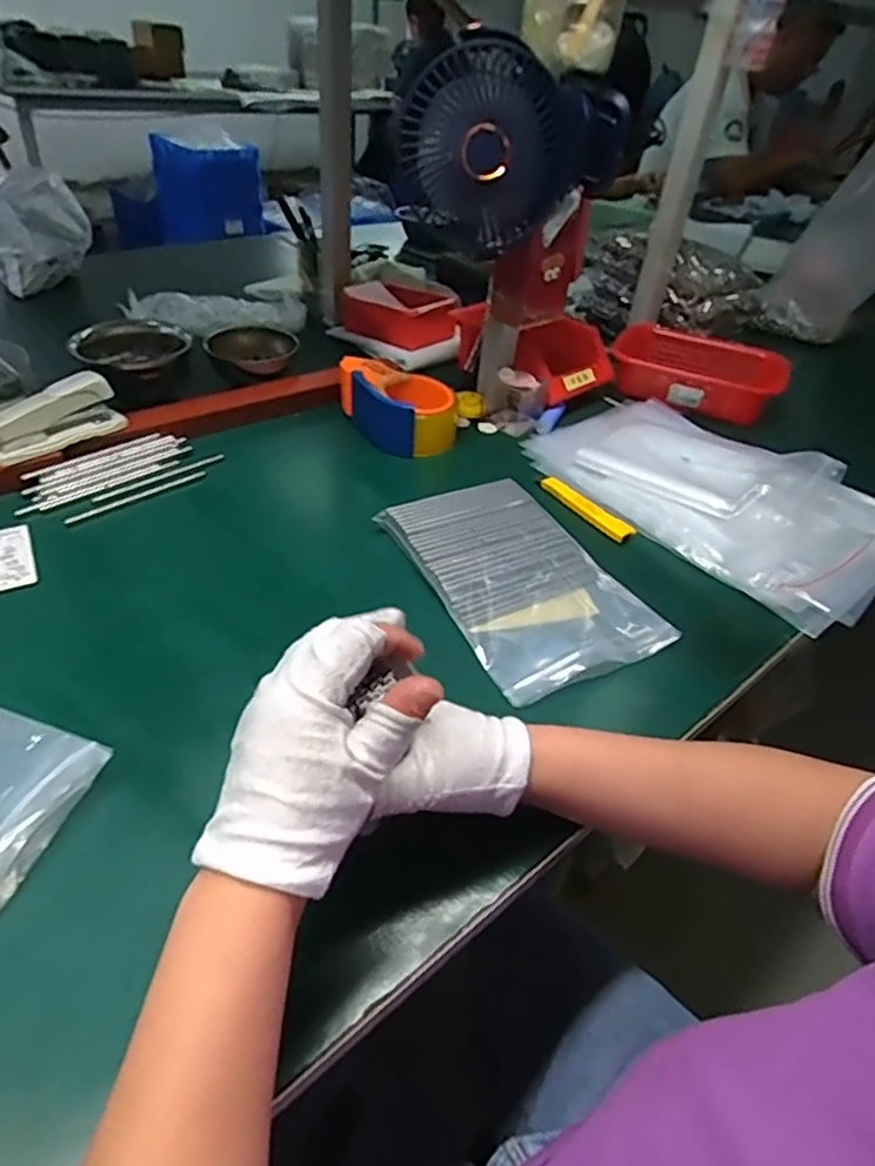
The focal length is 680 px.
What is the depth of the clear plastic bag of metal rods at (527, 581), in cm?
58.3
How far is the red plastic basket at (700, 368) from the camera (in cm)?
90.4
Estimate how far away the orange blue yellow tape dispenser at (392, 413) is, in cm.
77.8
